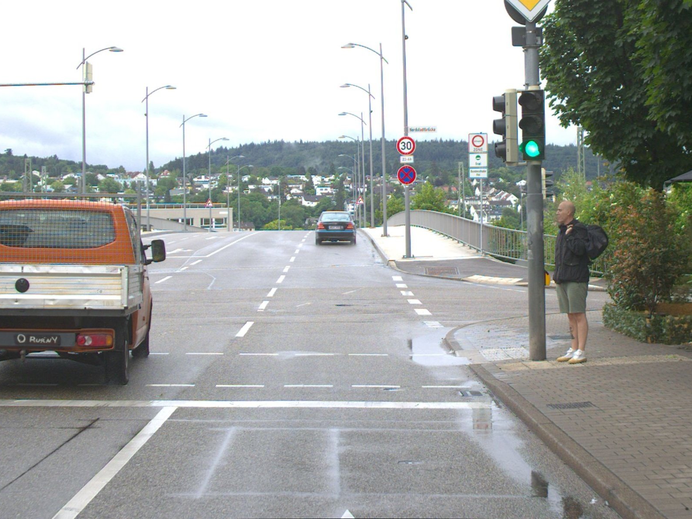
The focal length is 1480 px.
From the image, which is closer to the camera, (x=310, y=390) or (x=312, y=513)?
(x=312, y=513)

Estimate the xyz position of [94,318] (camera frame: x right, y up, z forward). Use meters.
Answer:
(-2.35, -0.55, 13.89)

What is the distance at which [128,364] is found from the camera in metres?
14.7

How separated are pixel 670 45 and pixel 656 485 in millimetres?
9398

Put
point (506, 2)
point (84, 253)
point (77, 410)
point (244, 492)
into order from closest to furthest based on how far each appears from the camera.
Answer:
1. point (244, 492)
2. point (77, 410)
3. point (84, 253)
4. point (506, 2)

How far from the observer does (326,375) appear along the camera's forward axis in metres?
16.5

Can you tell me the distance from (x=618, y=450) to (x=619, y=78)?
12.6 m

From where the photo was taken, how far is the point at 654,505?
26.6 feet

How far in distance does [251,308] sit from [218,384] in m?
13.6

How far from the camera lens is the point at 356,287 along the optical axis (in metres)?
35.5

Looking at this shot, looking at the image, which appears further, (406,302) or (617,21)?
(406,302)

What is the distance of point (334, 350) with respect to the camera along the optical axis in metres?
19.9

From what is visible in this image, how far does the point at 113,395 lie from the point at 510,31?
6.43m

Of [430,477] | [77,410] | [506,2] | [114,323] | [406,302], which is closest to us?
[430,477]

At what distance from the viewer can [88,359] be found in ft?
49.4

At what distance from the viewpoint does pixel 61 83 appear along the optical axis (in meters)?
43.1

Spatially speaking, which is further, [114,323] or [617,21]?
[617,21]

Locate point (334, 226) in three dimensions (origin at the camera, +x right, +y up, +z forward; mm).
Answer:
(-484, 1332, 60880)

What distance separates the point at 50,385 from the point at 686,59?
8.08 m

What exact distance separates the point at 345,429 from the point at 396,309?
17.0 meters

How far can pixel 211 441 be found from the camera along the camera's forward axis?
36.5 ft

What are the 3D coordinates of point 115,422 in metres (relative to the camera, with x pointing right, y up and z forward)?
(-1.93, -1.35, 12.41)

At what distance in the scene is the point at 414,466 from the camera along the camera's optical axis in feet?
33.5
